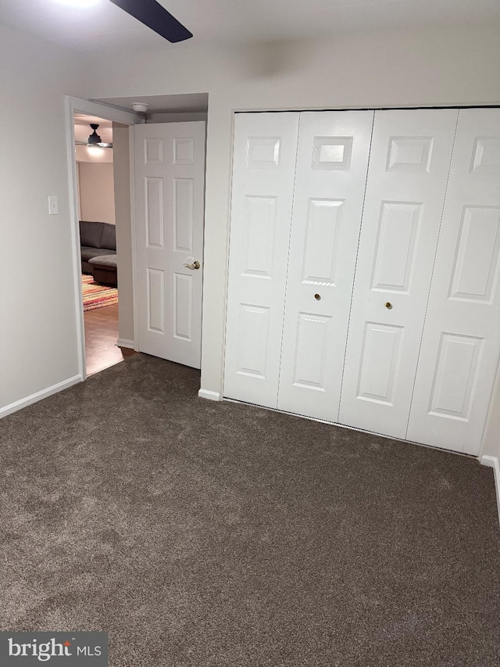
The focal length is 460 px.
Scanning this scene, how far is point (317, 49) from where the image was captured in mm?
2557

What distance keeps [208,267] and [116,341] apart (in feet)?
5.82

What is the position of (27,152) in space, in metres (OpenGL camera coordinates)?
(-1.40, 1.14, -2.87)

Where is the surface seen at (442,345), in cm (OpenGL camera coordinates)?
(116, -7, -274)

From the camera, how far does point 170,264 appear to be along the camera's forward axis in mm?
3799

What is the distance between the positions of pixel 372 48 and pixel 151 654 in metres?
2.93

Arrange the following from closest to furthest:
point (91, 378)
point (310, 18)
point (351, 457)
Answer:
1. point (310, 18)
2. point (351, 457)
3. point (91, 378)

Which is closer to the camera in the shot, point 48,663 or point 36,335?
point 48,663

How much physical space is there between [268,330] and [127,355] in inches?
64.1

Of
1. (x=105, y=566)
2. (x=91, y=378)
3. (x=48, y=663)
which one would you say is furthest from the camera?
(x=91, y=378)

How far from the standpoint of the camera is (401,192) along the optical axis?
8.59ft

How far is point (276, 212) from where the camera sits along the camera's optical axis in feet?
9.60

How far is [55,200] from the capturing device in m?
3.12

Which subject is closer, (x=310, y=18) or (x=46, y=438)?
(x=310, y=18)

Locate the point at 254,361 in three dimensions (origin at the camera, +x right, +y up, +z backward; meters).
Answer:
(0.03, -0.20, -3.26)

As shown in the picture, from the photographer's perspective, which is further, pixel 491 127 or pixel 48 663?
pixel 491 127

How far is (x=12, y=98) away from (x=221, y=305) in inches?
70.1

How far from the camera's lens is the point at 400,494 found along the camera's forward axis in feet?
7.98

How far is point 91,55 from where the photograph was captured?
3131mm

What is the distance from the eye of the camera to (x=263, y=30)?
8.05ft

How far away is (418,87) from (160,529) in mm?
2576

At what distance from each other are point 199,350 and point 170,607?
2.33m

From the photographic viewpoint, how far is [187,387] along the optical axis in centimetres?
359
